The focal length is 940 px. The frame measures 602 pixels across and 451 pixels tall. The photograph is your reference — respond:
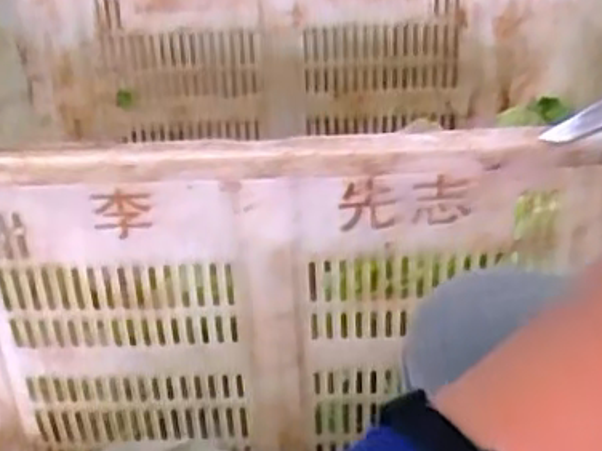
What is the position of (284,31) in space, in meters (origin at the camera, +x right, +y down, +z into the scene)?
(-0.019, -0.214, 1.023)

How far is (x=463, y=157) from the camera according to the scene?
0.593 m

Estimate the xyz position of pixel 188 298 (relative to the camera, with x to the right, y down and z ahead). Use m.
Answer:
(-0.083, 0.053, 0.687)

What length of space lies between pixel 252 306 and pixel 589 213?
248 millimetres

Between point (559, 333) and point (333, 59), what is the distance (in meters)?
0.698

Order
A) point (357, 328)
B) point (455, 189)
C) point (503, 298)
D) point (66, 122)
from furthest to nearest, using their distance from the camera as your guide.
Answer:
1. point (66, 122)
2. point (357, 328)
3. point (455, 189)
4. point (503, 298)

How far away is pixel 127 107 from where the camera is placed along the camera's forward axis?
1.057 metres

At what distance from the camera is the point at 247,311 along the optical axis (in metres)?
0.693

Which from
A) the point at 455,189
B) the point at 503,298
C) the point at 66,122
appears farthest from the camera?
the point at 66,122

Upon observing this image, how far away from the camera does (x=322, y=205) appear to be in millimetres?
644

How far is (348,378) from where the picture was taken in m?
0.738

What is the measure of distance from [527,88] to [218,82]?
34.8 centimetres

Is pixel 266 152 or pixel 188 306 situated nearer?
pixel 266 152

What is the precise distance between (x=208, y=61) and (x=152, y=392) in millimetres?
433

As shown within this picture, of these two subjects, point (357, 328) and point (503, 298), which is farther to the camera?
point (357, 328)

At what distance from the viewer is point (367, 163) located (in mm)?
598

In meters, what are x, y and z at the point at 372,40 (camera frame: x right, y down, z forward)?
(0.080, -0.207, 1.044)

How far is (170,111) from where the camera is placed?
1.070 meters

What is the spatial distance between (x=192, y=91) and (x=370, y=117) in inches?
8.10

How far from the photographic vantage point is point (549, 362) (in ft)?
1.305

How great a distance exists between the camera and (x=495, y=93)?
41.80 inches

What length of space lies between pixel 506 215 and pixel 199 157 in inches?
8.57

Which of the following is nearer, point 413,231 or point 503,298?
point 503,298
